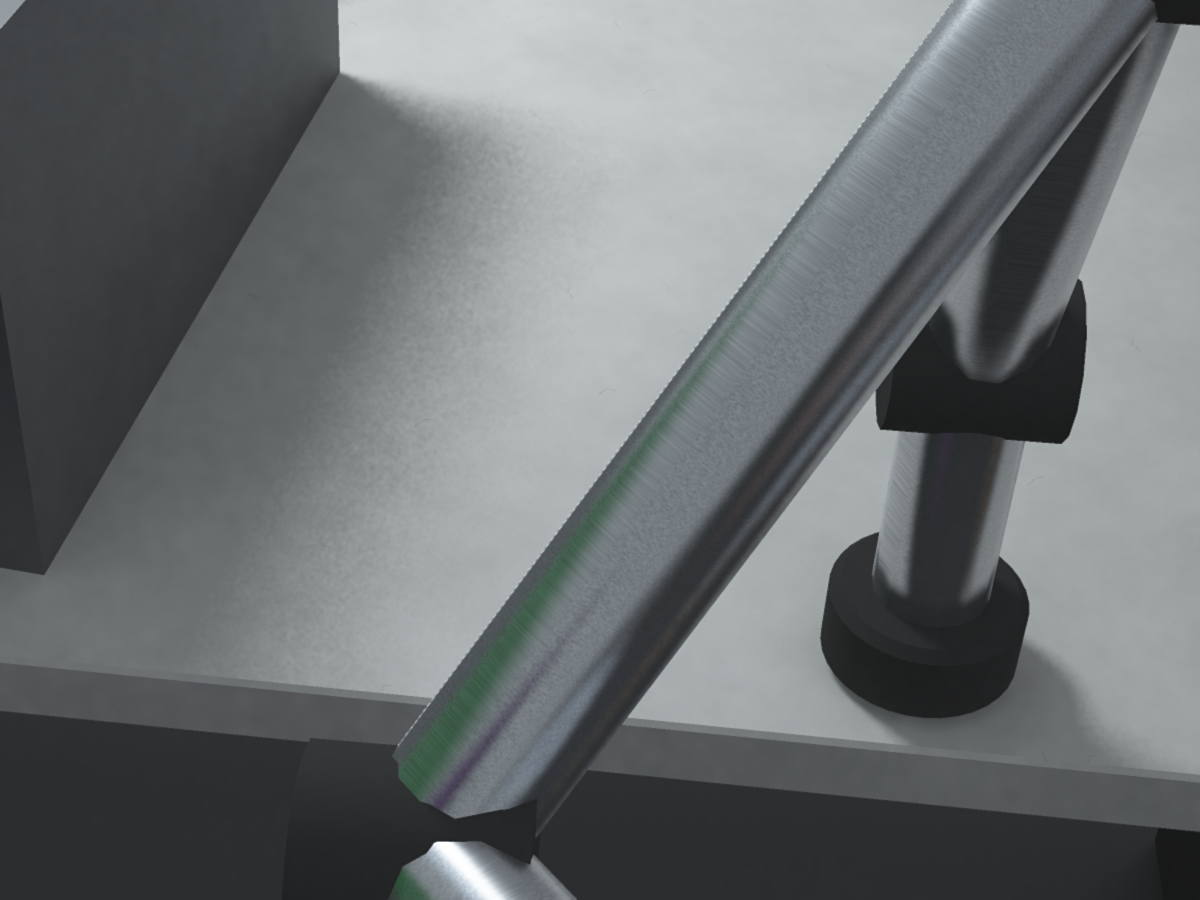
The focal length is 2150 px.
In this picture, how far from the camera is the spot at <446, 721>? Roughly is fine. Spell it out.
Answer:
Five hundred forty-six millimetres
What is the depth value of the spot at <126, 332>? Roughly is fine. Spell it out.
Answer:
Eight hundred seventy-four millimetres
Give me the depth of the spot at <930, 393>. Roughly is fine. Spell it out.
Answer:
Seven hundred four millimetres
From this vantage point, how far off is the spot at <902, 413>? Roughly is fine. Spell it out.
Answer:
Seven hundred eleven millimetres
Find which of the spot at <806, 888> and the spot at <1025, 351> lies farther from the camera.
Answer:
The spot at <806, 888>
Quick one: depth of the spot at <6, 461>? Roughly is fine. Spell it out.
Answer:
Seven hundred ninety-three millimetres
